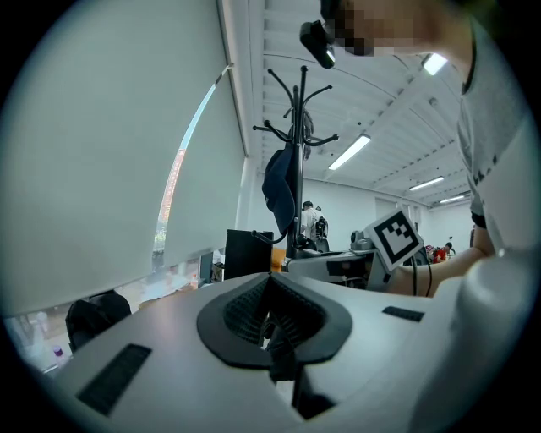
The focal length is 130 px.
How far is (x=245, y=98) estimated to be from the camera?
128.5 cm

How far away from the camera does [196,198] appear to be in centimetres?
90.0

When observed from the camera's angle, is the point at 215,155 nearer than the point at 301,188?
No

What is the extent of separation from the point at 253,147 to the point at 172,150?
6.758 ft

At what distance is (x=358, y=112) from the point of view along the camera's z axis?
141.2cm

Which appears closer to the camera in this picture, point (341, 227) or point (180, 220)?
point (180, 220)

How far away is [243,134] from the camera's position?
1871 millimetres

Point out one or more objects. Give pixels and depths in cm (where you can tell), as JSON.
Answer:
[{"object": "white roller blind", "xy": [111, 151]}, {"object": "coat stand", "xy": [302, 110], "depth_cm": 41.7}]

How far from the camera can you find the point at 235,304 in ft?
0.21

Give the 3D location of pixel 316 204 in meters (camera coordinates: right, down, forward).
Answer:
(1.356, -0.225, 3.458)

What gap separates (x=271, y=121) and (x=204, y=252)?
2.25 metres

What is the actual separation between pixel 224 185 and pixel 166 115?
42.36 inches

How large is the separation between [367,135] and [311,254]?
228.8 centimetres

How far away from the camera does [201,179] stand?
0.94 meters

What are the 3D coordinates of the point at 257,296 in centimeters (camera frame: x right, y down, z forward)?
(-0.8, 6.2, 8.4)

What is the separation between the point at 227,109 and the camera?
3.794ft

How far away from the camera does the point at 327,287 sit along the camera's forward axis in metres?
0.07

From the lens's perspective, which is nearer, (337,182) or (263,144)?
(263,144)
